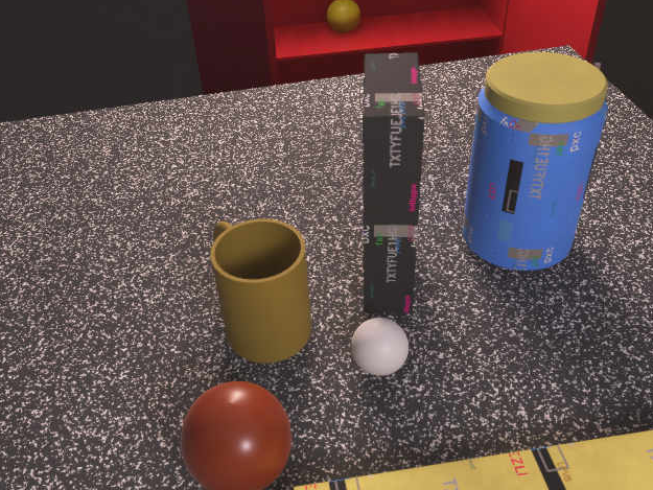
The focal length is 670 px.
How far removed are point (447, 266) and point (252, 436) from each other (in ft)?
0.81

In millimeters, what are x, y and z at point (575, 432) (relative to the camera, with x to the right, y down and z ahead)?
(159, 120, 438)

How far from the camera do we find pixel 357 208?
0.62 metres

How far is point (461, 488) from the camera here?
381mm

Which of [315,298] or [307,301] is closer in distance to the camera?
[307,301]

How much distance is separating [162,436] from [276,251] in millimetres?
152

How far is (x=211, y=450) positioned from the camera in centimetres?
37.2

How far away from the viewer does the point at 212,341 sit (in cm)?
50.5

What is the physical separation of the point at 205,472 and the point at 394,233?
0.20 metres

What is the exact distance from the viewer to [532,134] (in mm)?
460

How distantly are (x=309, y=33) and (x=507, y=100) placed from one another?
1.11m

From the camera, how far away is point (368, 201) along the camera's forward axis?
44.8 cm

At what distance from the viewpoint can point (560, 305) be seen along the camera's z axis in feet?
1.71

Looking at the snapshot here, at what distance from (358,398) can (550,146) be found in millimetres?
217

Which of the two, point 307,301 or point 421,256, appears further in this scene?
point 421,256

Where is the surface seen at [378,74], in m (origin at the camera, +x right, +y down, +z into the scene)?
(0.035, -0.114, 0.445)

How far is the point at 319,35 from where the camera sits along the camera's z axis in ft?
4.89

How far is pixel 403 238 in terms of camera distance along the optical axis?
18.42 inches

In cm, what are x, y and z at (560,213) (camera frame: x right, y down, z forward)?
(17.5, -2.4, 50.6)

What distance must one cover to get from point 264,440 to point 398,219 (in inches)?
6.75
